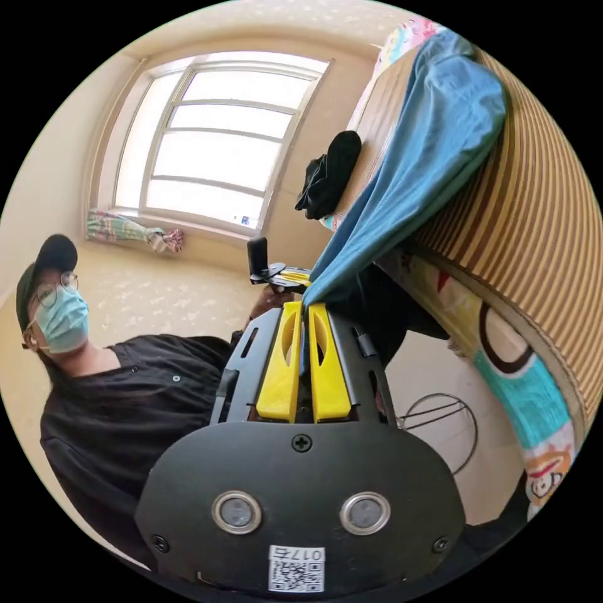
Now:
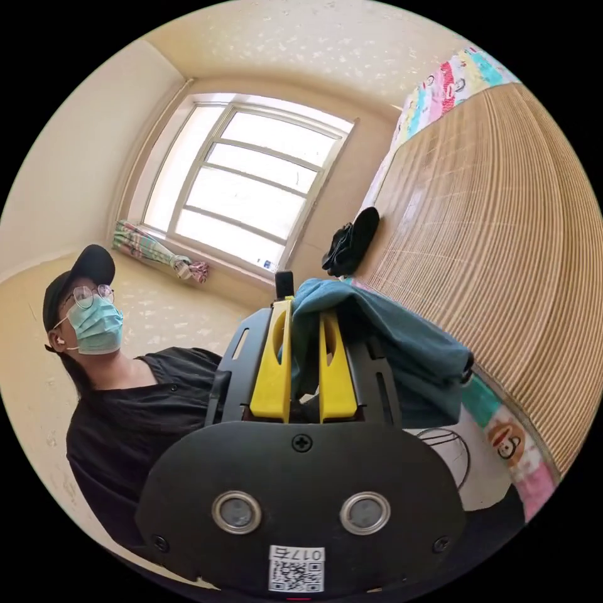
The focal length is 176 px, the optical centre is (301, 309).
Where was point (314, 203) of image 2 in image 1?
[290, 147]
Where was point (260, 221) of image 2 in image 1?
[232, 175]
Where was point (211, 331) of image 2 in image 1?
[190, 302]
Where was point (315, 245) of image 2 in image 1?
[294, 193]
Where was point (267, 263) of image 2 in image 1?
[245, 219]
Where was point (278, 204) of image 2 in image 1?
[251, 154]
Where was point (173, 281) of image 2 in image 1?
[149, 256]
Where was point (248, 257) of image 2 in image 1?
[224, 216]
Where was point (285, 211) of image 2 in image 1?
[260, 161]
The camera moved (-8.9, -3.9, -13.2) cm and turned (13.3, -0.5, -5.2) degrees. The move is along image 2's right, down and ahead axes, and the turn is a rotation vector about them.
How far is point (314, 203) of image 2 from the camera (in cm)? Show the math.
Match in image 1: (290, 147)
Lens distortion: too large to triangulate
Depth ≈ 143.2 cm
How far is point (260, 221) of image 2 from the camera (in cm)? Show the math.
Match in image 1: (232, 175)
Lens distortion: too large to triangulate
Depth ≈ 163.6 cm
